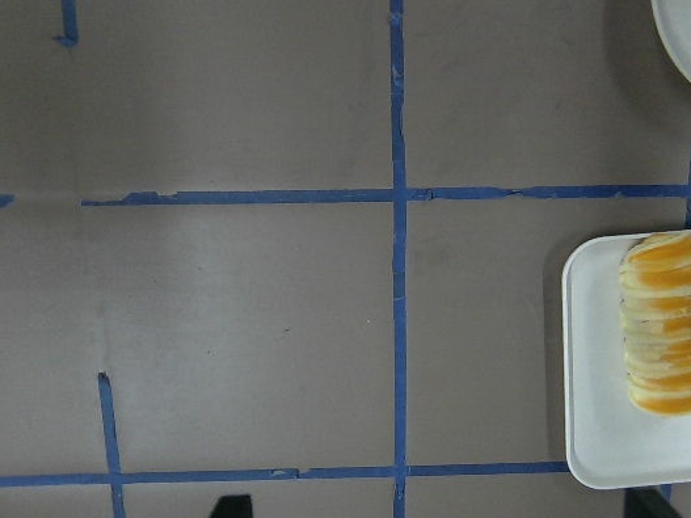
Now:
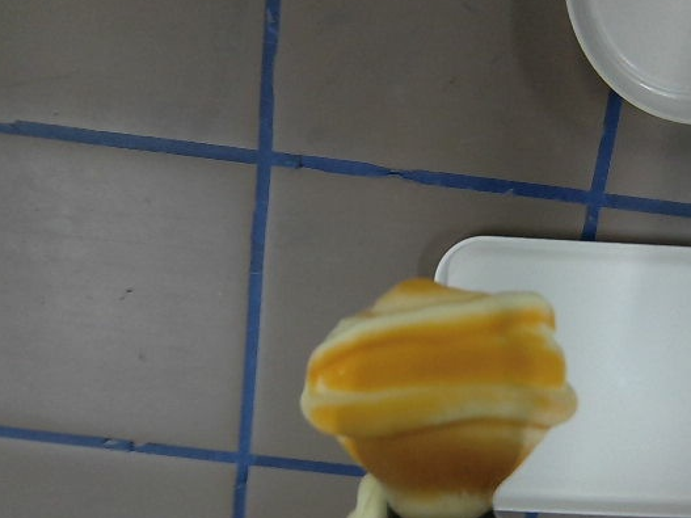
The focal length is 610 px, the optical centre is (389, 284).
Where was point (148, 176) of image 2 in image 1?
[298, 225]
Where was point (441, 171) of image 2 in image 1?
[555, 185]
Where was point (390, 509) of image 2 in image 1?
on the gripper
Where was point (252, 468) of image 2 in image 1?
[409, 479]
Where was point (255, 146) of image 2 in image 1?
[390, 186]
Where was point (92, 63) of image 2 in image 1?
[241, 132]
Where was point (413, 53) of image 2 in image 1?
[521, 86]
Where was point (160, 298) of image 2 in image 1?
[315, 333]
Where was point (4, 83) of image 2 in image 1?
[164, 160]
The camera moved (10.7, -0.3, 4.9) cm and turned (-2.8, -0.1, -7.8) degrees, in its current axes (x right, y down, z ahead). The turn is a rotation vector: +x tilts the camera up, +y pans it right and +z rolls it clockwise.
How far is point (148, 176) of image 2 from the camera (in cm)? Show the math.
Match in image 1: (298, 225)
Lens distortion: small
Without the rotation = (298, 225) rotated by (2.8, 0.1, 7.8) degrees = (309, 183)
Disparity in x = 309 - 148 = 161 px
Pixels from centre = 309 - 389 = -80 px
Depth = (focal length * move right - pixels from centre * move ahead) / disparity = (610 * 10.7 - (-80) * 4.9) / 161 = (6527 - (-392)) / 161 = 6919 / 161 = 43.0 cm
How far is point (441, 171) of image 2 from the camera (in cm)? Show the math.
Match in image 1: (555, 185)
Lens distortion: small
Without the rotation = (555, 185) rotated by (2.8, 0.1, 7.8) degrees = (572, 178)
Disparity in x = 572 - 441 = 131 px
Pixels from centre = 572 - 389 = 183 px
Depth = (focal length * move right - pixels from centre * move ahead) / disparity = (610 * 10.7 - 183 * 4.9) / 131 = (6527 - 896.7) / 131 = 5630.3 / 131 = 43.0 cm
